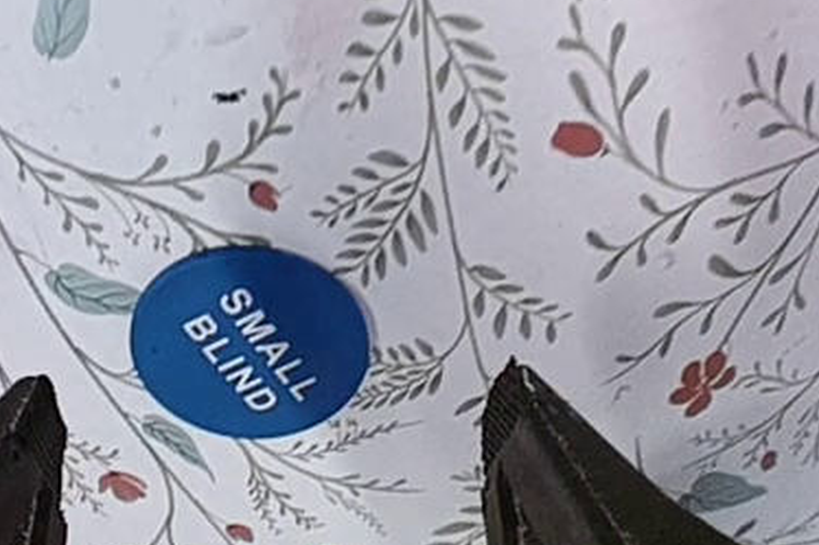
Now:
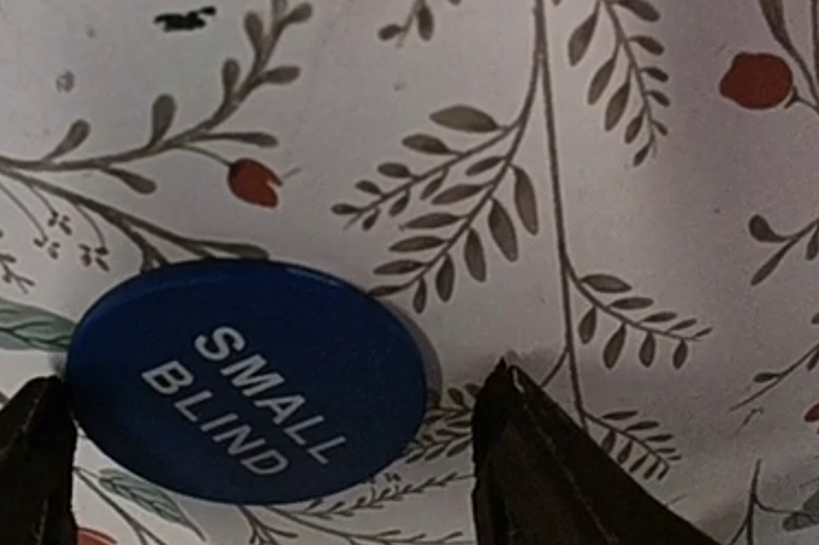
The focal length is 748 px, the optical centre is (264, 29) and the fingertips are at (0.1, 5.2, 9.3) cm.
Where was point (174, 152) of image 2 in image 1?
[217, 175]
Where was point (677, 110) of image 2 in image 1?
[523, 157]
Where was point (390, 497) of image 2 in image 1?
[351, 442]
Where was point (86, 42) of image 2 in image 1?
[171, 108]
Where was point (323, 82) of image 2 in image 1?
[305, 134]
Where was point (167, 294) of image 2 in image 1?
[204, 269]
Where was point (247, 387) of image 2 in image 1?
[251, 336]
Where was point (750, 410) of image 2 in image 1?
[618, 387]
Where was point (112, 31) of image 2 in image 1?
[186, 102]
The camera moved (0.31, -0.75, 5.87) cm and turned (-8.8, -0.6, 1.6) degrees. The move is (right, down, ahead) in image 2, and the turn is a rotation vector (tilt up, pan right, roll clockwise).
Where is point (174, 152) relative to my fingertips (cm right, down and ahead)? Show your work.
In image 1: (217, 175)
Lens distortion: small
With the camera's turn undone = (217, 175) rotated by (8.8, 0.6, -1.6) degrees = (228, 59)
Parallax in y = 59 - 152 = -93 px
Pixels from centre = 59 - 29 = 30 px
Depth = (focal length * move down - pixels from centre * move ahead) / parallax = (748 * (-0.75) - 30 * 5.87) / (-93) = (-561 - 176.1) / (-93) = -737.1 / (-93) = 7.9 cm
Right of the camera = (x - centre x) * depth / focal length = (174 - 264) * 7.9 / 748 = -1.0 cm
Down from the camera = (y - centre y) * depth / focal length = (152 - 29) * 7.9 / 748 = 1.3 cm
From the fingertips = (right, down, depth) - fingertips = (-1.0, 1.3, 7.9) - (0.1, 5.2, 9.3) = (-1.1, -3.9, -1.4) cm
Between the fingers? no
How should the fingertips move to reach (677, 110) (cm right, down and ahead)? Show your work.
In image 1: (523, 157)
Lens distortion: too large to triangulate
Depth by eye: about 7.6 cm
Right of the camera: about 4.7 cm
Down from the camera: about 0.9 cm
From the fingertips = (right, down, depth) - fingertips = (4.7, 0.9, 7.6) - (0.1, 5.2, 9.3) = (4.6, -4.3, -1.7) cm
Between the fingers? no
